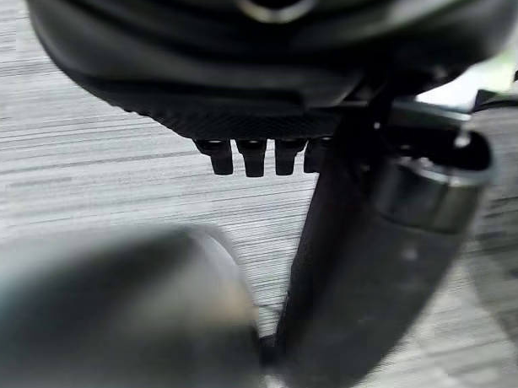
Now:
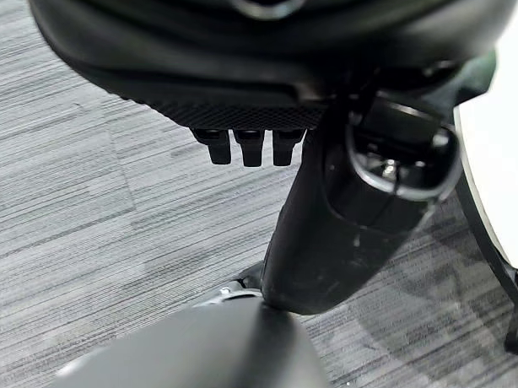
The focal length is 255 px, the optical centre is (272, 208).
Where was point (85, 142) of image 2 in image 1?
hidden
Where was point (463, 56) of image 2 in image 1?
on the gripper
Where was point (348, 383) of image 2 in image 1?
hidden
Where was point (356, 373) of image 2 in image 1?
hidden
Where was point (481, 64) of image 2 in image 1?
on the gripper
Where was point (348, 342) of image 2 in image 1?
hidden
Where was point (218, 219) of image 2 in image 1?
[283, 178]
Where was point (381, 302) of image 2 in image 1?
hidden
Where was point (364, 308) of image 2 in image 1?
hidden
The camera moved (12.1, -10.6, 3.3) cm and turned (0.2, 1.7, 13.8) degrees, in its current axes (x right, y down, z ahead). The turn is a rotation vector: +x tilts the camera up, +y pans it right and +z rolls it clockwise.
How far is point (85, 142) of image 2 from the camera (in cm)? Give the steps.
In image 1: hidden, so can't triangulate
Estimated depth ≈ 63.1 cm
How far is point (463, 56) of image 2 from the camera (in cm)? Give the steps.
In image 1: it moves with the camera, so can't triangulate
Estimated depth ≈ 4.5 cm
